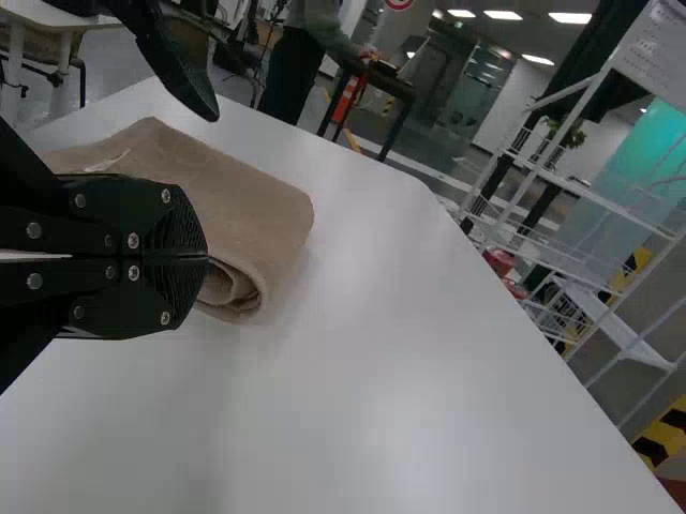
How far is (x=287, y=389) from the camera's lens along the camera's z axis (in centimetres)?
26.8

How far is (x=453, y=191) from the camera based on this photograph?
5460mm

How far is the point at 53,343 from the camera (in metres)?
0.226

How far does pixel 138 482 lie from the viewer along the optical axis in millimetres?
184

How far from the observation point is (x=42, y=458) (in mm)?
178

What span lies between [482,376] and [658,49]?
1.301 m

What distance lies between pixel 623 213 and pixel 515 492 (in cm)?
154.4

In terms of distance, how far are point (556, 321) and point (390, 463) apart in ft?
7.222

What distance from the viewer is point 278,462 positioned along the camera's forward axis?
0.222m

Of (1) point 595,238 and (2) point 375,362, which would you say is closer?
(2) point 375,362

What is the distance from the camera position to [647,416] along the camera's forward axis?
182.2cm

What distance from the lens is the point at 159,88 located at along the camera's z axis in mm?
706

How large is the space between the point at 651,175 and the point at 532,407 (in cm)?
216.0

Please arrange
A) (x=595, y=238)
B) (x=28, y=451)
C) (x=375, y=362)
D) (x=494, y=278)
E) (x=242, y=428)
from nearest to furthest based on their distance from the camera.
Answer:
(x=28, y=451) → (x=242, y=428) → (x=375, y=362) → (x=494, y=278) → (x=595, y=238)

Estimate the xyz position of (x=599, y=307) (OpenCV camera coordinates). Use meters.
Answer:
(1.168, 0.249, 1.943)

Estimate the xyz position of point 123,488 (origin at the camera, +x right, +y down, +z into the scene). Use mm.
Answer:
(-96, 101, 179)

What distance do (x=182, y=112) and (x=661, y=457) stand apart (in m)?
2.233

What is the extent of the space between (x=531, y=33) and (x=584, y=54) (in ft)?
16.868

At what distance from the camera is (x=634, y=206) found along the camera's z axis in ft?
6.607

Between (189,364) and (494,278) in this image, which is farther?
(494,278)

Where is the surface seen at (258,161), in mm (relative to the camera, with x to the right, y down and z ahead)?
(-129, -136, 614)

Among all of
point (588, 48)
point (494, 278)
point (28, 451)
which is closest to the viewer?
point (28, 451)

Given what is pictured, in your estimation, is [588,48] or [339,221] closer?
[339,221]
